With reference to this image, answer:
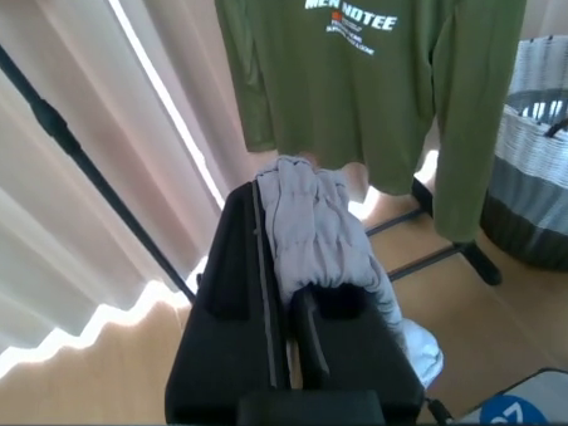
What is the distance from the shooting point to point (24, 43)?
2.141ft

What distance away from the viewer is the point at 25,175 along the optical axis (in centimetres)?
82.3

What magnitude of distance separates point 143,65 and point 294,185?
2.428 ft

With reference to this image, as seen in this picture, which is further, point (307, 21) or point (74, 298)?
point (74, 298)

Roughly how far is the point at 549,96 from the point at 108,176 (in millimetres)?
1094

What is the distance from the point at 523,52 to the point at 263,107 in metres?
0.629

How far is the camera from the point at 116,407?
3.734 feet

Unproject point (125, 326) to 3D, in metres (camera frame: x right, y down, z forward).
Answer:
(-0.515, 0.367, 1.285)

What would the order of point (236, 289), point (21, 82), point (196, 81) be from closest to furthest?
point (236, 289) → point (21, 82) → point (196, 81)

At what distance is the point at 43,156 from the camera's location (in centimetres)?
84.1

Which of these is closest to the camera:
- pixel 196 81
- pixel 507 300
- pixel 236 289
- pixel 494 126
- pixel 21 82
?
pixel 236 289

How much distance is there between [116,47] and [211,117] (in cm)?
25.5

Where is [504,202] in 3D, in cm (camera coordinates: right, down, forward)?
(52.8, -2.4, 105.5)

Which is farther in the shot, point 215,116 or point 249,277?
point 215,116

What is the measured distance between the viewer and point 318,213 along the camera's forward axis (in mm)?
91

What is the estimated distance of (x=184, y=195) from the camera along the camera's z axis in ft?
3.449

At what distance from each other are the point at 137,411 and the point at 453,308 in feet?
2.938

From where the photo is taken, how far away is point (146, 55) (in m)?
0.722

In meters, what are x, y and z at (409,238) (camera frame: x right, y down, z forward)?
(0.357, 0.073, 1.238)

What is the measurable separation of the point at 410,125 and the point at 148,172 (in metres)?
0.610

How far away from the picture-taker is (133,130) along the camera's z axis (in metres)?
0.877

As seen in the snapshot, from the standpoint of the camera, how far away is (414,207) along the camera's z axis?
129.4 centimetres

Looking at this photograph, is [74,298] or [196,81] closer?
[196,81]
